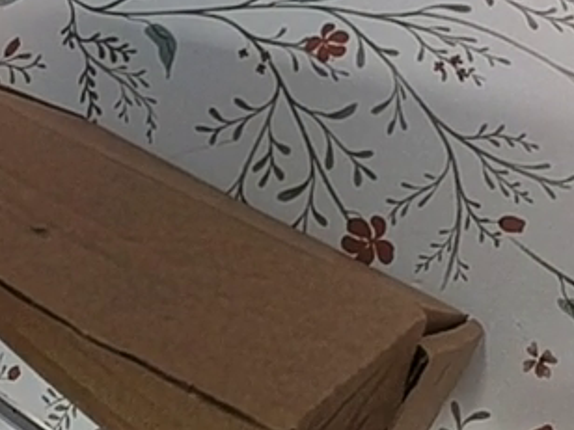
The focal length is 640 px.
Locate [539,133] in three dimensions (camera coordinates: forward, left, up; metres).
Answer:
(0.196, -0.083, 0.026)

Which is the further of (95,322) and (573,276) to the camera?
(573,276)

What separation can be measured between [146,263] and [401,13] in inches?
5.56

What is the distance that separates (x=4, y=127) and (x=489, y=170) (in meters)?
0.15

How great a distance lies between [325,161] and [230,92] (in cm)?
4.8

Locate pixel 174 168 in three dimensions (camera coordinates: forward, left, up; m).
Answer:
(0.240, 0.043, 0.018)

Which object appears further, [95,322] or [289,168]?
[289,168]

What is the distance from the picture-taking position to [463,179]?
0.20m

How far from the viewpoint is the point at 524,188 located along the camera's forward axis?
0.20m

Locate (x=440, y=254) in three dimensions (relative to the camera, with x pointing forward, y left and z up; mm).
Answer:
(204, -50, -13)

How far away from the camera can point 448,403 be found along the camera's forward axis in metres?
0.20

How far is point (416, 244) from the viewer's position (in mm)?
206

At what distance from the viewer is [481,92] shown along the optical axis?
0.20 m

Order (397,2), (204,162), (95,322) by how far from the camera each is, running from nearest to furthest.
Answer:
(95,322), (397,2), (204,162)

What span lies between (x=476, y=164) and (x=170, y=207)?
108mm

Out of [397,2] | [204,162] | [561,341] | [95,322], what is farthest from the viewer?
[204,162]

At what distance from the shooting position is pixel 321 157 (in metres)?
0.22

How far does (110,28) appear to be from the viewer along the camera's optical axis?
26.5cm

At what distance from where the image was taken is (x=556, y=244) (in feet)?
0.62

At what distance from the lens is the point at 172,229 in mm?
135

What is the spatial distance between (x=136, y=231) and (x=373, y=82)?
0.382 feet

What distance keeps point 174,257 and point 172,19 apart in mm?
156

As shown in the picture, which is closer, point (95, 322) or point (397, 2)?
point (95, 322)
